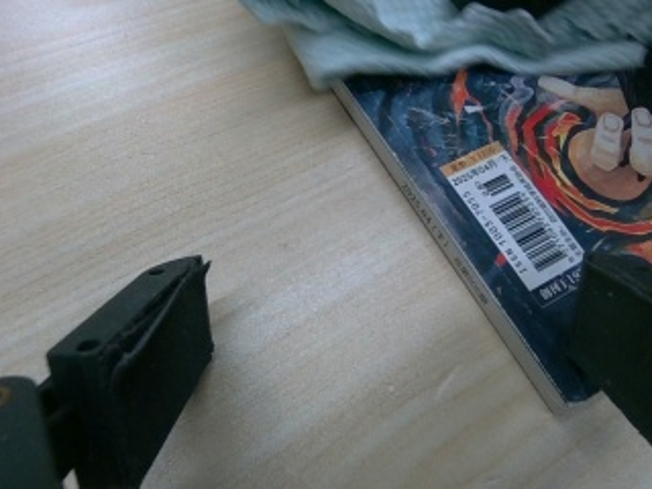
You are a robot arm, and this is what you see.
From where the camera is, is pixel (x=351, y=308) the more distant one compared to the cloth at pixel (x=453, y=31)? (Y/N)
N.
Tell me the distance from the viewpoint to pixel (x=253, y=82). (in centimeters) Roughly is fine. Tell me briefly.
Seen from the camera, pixel (x=253, y=82) lies at a depth of 14 cm.
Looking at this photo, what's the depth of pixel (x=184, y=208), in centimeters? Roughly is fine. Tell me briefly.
From the lens, pixel (x=184, y=208) is about 12 cm away.
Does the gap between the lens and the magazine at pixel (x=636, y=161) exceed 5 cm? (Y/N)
Y.
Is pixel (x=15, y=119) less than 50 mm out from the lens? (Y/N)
N.
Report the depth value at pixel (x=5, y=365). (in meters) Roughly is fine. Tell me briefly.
The camera is separated from pixel (x=5, y=365) by 0.10 m.
